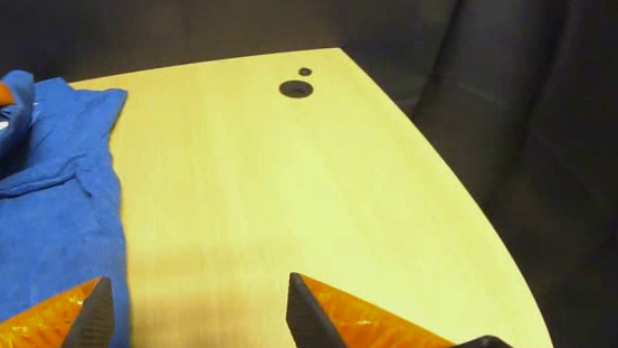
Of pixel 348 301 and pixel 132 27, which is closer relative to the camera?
pixel 348 301

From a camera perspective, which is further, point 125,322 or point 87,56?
point 87,56

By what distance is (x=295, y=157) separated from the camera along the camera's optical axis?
429mm

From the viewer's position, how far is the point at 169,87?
1.755 ft

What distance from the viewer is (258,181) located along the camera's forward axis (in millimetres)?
392

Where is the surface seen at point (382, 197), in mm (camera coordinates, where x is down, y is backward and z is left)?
(30, -391, -83)

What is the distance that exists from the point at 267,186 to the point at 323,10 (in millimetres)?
412

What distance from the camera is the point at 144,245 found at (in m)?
0.310

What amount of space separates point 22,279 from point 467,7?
2.865 ft

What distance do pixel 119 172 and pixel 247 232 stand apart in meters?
0.182

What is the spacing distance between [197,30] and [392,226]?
475mm

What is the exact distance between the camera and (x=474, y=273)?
1.057 feet

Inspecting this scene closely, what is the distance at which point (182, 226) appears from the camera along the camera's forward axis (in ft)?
1.097

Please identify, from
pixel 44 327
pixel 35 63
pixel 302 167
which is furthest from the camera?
pixel 35 63

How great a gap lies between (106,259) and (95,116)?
280mm

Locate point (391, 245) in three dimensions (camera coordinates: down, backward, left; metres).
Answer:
(0.079, -0.343, -0.085)

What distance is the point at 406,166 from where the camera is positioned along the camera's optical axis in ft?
1.414

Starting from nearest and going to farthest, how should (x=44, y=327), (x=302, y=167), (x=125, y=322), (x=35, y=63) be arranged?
1. (x=44, y=327)
2. (x=125, y=322)
3. (x=302, y=167)
4. (x=35, y=63)

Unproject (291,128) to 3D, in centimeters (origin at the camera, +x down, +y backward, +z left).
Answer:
(-6.8, -47.2, 2.3)

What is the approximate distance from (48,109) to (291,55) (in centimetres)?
45.5

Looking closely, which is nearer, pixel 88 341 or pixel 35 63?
pixel 88 341

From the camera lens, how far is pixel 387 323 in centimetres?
11.6

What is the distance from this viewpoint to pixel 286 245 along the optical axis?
1.090 ft
